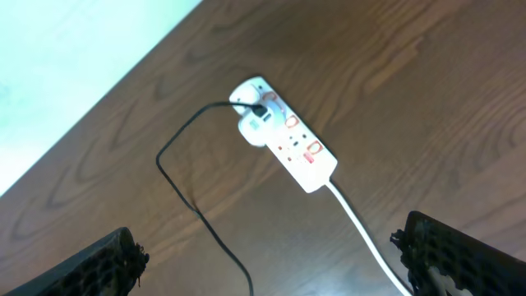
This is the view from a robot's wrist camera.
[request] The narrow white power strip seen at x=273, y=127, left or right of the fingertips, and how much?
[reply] Just about 0.016 m to the right.
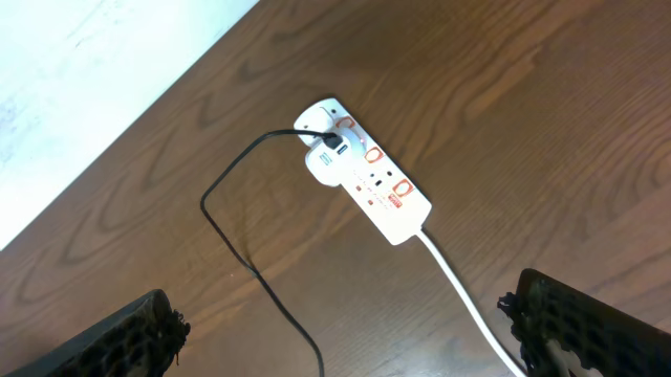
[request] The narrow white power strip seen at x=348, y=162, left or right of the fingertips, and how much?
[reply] Just about 0.016 m to the right.
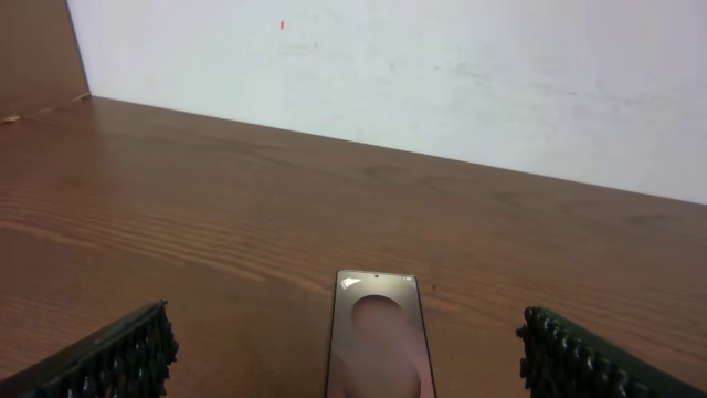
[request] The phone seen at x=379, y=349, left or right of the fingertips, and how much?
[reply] Just about 0.019 m to the right.
